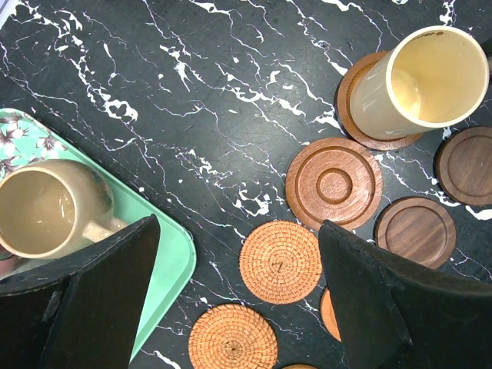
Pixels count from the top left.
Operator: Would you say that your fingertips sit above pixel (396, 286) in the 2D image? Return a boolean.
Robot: true
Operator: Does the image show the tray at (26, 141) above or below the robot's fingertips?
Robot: above
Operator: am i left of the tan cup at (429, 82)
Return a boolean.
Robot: true
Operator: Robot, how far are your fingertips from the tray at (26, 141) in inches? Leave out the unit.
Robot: 13.5
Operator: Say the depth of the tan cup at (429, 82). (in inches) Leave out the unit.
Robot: 12.0
